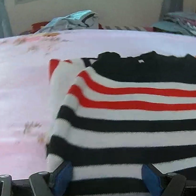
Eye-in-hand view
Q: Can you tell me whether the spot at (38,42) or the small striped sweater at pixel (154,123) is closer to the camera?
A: small striped sweater at pixel (154,123)
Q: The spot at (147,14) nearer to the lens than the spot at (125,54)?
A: No.
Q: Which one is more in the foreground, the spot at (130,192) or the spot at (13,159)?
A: spot at (130,192)
